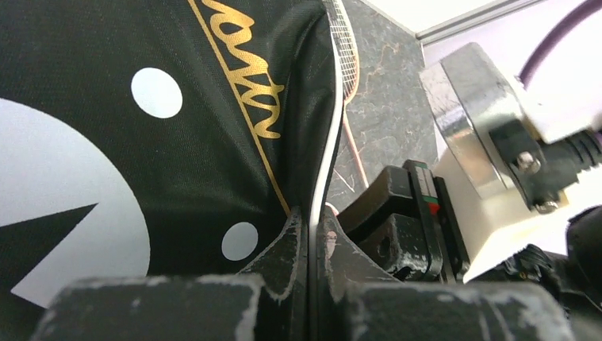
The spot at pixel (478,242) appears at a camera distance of 4.7 in.
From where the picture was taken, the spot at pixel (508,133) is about 3.7 in away.
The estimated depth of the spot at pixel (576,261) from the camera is 5.6 in.
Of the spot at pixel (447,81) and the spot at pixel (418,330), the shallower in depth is the spot at pixel (418,330).
